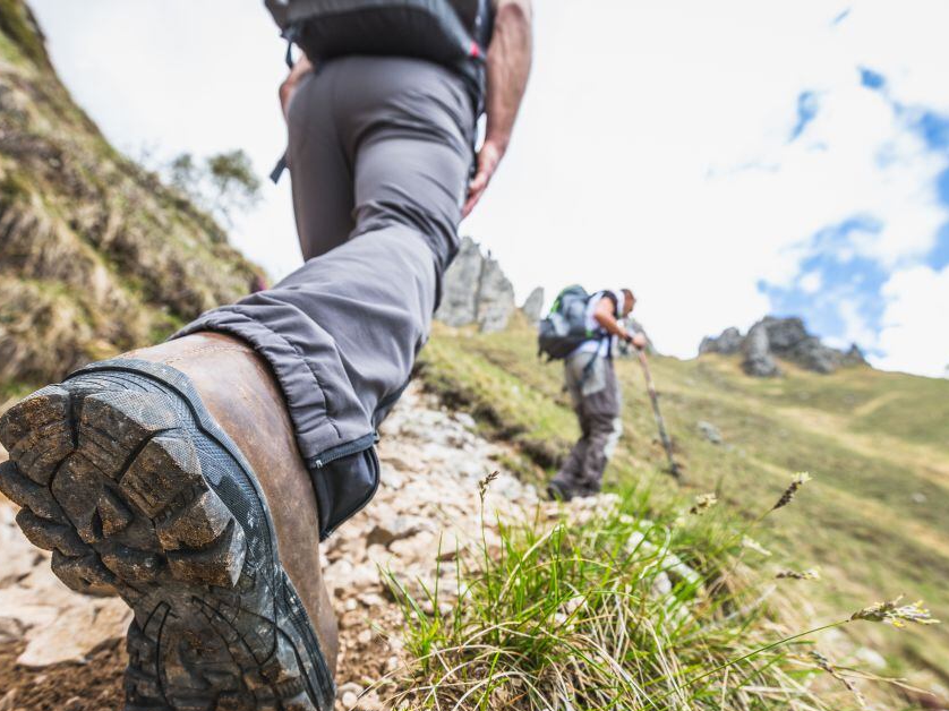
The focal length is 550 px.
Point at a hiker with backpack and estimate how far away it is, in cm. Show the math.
Location: (590, 378)
Opposite edges: (582, 495), (592, 294)
Span in pixels = √((592 − 582)² + (495 − 294)²) = 201 px
Actual span ≈ 155.0 cm
Depth = focal length × actual span ÷ span in pixels = 550 × 155.0 ÷ 201 = 424.1 cm
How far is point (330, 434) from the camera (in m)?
0.87
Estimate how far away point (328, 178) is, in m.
1.46
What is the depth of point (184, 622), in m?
0.78
